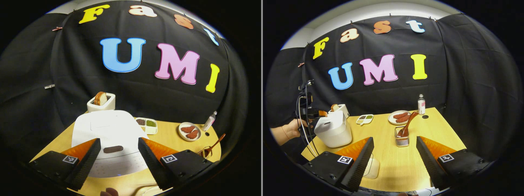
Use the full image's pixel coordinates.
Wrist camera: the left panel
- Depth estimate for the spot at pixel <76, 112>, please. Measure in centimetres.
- 76.5 cm.
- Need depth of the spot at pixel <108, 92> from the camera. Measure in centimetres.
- 65.5 cm.
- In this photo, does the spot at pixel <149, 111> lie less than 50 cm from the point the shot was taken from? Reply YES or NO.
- NO.
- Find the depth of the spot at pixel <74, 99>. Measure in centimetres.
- 70.4 cm.
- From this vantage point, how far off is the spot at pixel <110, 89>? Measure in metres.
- 0.644 m.
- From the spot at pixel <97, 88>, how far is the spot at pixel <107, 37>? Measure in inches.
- 18.3 in.
